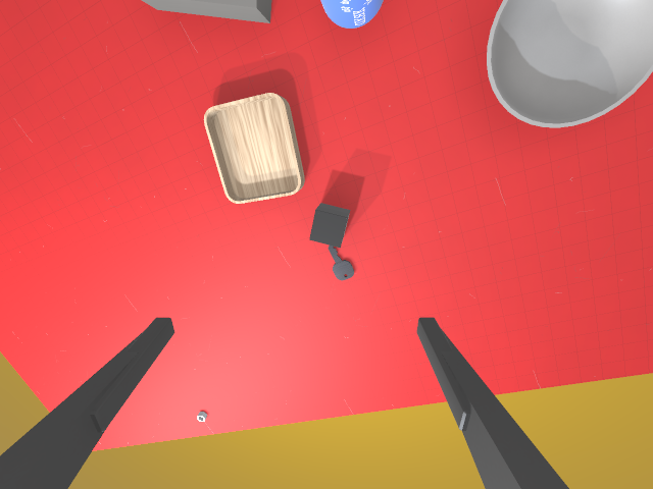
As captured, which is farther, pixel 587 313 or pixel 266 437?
pixel 266 437

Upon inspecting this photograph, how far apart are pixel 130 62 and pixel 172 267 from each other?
8.74 inches

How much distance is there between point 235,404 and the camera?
43.1 centimetres

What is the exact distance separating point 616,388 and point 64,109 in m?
2.04

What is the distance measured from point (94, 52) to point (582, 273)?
53.5 centimetres

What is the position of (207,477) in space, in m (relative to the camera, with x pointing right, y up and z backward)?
(-0.815, -1.598, -1.997)

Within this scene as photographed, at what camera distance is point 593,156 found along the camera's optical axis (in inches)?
10.10

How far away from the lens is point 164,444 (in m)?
1.95

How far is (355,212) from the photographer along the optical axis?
30.5cm

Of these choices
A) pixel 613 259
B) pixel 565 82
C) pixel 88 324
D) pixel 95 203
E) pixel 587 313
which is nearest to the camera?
pixel 565 82

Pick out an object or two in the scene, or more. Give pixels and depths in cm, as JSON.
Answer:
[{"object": "nut", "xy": [202, 417], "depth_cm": 44.0}, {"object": "tray", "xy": [255, 148], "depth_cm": 29.5}, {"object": "cube", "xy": [330, 224], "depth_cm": 28.1}, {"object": "bowl", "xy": [568, 57], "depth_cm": 23.3}, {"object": "key", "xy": [341, 266], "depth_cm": 32.6}]

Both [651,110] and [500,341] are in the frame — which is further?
[500,341]

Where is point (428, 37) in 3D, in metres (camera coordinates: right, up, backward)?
(0.085, 0.175, -0.245)

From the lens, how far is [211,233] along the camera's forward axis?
1.114ft

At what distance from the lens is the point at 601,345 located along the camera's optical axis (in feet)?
1.03

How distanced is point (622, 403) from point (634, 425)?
0.14 meters

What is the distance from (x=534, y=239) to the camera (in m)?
0.29

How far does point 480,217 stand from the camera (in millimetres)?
288
